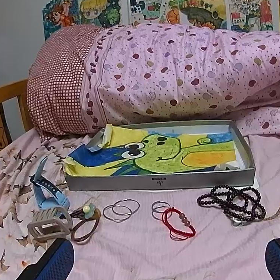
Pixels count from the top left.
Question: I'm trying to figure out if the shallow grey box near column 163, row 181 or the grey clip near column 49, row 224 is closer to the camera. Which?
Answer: The grey clip

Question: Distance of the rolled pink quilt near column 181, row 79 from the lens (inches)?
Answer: About 21.2 inches

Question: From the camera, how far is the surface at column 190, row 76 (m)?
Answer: About 0.533 meters

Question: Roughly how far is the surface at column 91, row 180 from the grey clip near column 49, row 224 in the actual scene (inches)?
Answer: About 4.8 inches

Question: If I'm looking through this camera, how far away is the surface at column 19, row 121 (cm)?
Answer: About 151.5 centimeters

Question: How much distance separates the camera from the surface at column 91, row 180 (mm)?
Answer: About 402 millimeters

